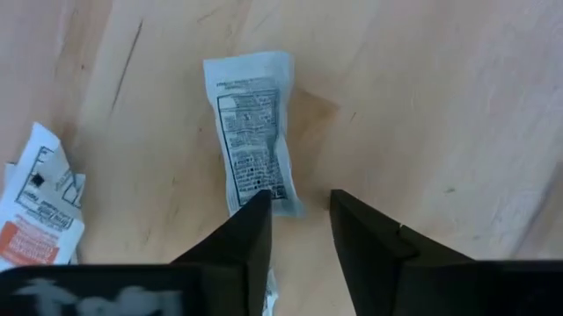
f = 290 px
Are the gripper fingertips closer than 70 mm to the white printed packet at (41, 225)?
no
